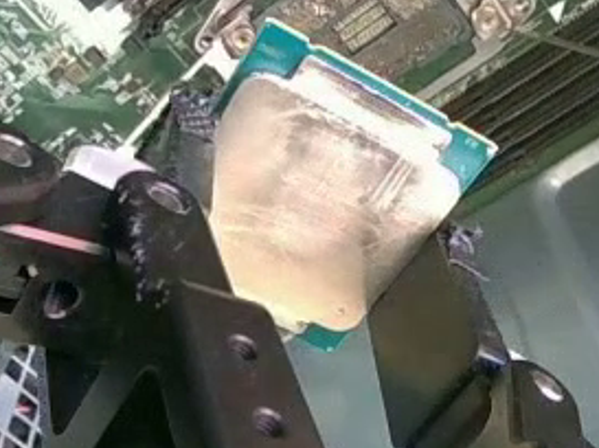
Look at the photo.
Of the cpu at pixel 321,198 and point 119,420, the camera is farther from the cpu at pixel 321,198.
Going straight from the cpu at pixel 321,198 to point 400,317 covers 25mm.
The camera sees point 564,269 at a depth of 302mm.
